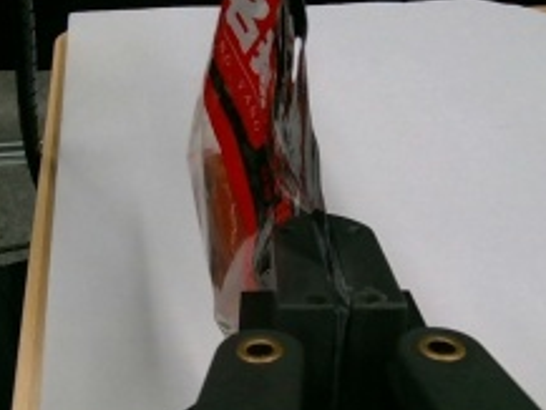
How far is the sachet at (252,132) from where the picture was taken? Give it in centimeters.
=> 13.5 centimeters.
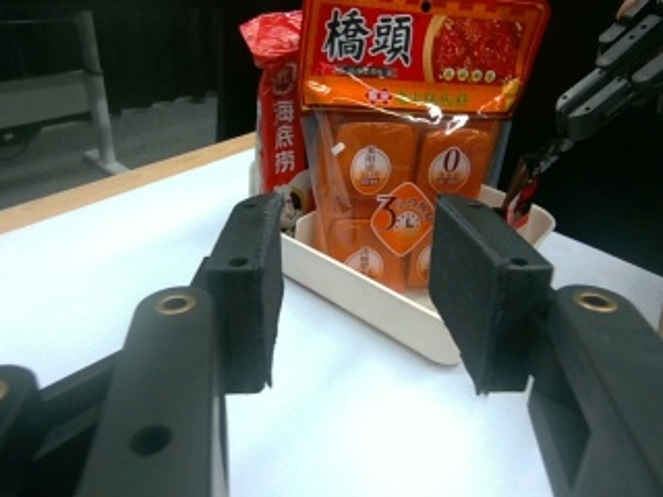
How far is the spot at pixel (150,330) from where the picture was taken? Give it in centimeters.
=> 6.8 centimeters.
